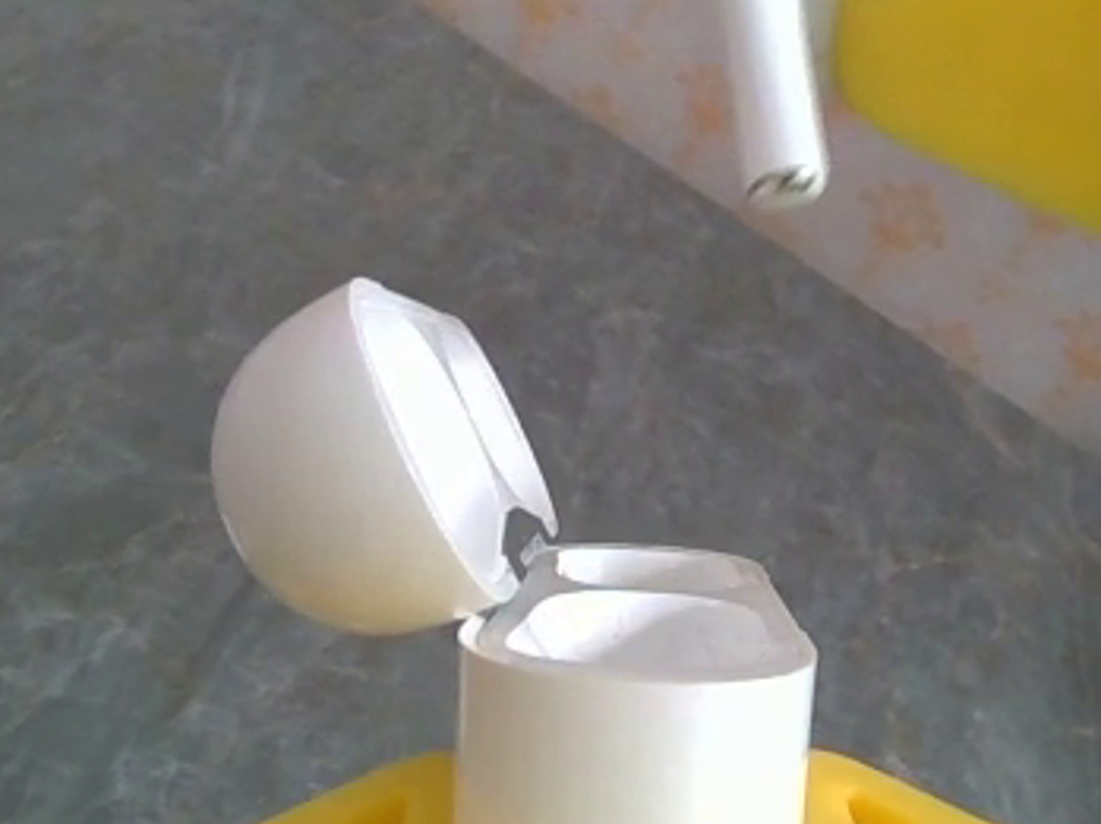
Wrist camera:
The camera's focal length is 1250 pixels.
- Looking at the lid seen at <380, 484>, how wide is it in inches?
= 0.7
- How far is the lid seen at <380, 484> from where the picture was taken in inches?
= 2.6
